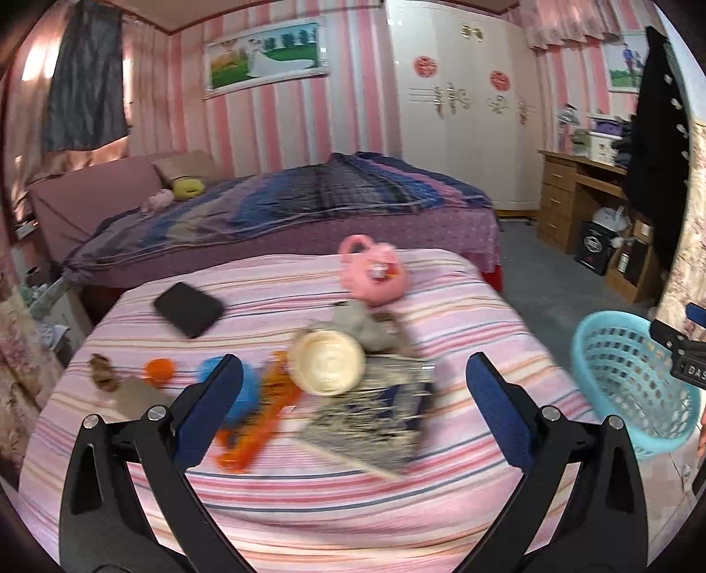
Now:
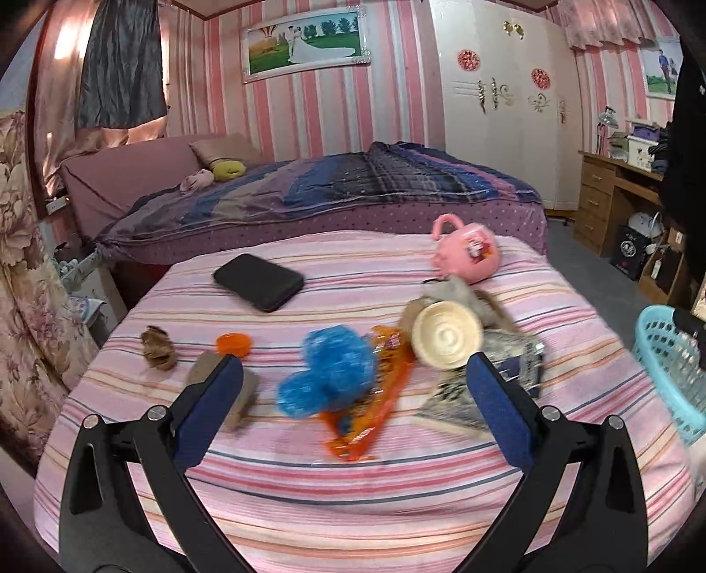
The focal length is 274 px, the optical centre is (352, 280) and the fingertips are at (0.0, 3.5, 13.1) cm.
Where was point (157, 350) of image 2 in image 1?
[99, 374]
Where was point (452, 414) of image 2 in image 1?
[323, 439]
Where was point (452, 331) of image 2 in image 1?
[334, 359]
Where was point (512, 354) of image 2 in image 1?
[397, 381]
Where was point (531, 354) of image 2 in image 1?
[415, 383]
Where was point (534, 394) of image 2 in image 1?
[411, 426]
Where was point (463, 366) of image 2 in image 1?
[343, 392]
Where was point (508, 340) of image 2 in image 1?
[395, 367]
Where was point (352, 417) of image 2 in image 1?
[237, 435]
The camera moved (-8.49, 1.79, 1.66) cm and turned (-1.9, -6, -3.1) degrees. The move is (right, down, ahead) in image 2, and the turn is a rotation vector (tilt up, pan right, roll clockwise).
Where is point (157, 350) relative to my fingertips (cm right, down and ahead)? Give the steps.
In image 1: (99, 374)
Lens distortion: too large to triangulate
Depth ~ 23.1 cm
Right of the camera ~ -21.0 cm
Down from the camera ~ 7.5 cm
Offset = (right, down, depth) - fingertips = (-21.0, 7.5, 23.1) - (0.0, 3.5, 13.1) = (-21.0, 4.0, 10.0) cm
Between the fingers? no
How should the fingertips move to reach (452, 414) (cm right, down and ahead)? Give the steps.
In image 1: (323, 439)
Lens distortion: too large to triangulate
Depth ~ 17.8 cm
Right of the camera ~ 7.5 cm
Down from the camera ~ 10.0 cm
Offset = (right, down, depth) - fingertips = (7.5, 10.0, 17.8) - (0.0, 3.5, 13.1) = (7.5, 6.5, 4.7) cm
Between the fingers? no
